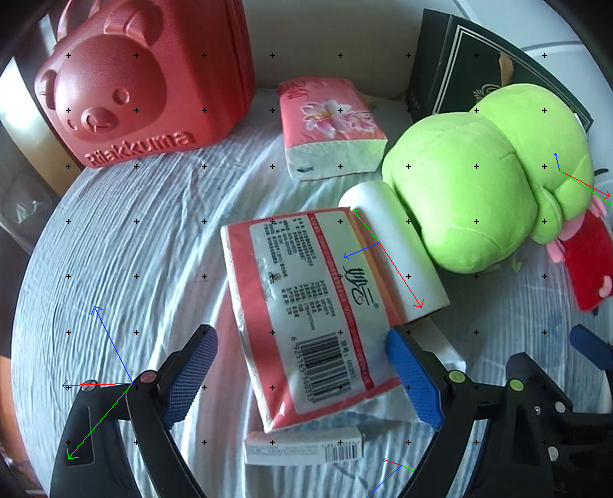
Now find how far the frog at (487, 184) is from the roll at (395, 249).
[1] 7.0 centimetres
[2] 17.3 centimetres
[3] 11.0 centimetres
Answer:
1
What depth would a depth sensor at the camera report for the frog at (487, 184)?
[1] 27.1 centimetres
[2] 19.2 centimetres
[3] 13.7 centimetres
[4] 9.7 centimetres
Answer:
4
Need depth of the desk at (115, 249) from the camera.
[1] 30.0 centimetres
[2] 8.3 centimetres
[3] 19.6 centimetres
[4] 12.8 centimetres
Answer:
3
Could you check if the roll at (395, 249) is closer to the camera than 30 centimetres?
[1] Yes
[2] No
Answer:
1
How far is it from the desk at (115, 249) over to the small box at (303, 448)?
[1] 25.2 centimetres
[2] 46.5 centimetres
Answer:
1
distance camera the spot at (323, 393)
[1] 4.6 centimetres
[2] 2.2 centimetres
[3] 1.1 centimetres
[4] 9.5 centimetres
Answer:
4
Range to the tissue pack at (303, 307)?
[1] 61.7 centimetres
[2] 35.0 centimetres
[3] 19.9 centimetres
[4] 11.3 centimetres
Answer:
4
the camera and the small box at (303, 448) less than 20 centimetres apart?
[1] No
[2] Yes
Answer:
2
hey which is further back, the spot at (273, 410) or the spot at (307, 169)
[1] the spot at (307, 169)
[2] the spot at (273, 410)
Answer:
1
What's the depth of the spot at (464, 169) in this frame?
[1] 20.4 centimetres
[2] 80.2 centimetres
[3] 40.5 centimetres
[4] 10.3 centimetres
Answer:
4
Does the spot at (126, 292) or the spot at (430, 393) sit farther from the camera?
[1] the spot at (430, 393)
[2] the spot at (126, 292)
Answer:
2
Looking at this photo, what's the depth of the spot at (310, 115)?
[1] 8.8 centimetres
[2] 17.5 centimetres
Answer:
2
